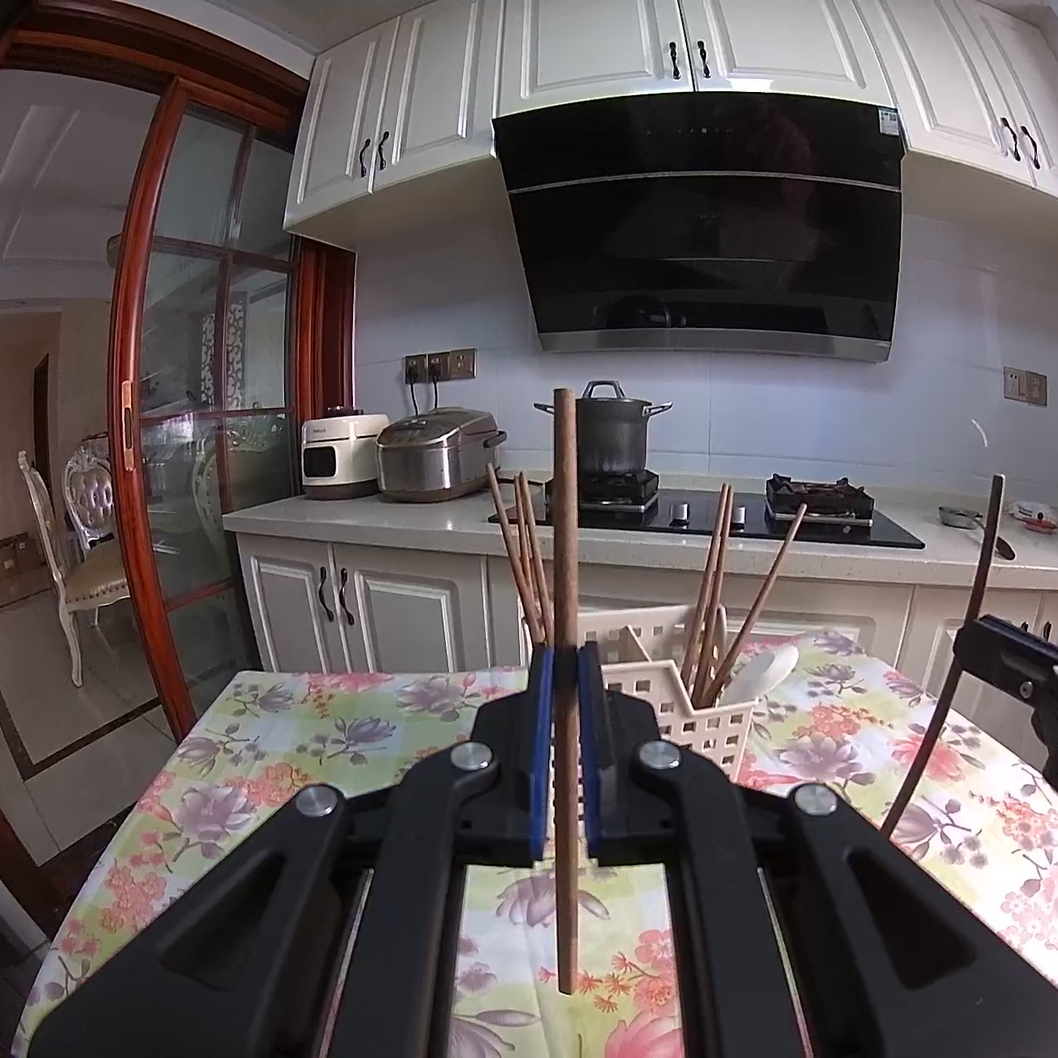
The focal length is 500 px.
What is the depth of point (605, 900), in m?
0.26
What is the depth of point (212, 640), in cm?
122.6
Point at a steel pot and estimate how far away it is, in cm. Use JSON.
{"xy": [610, 427], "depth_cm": 99.1}
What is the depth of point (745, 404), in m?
1.22
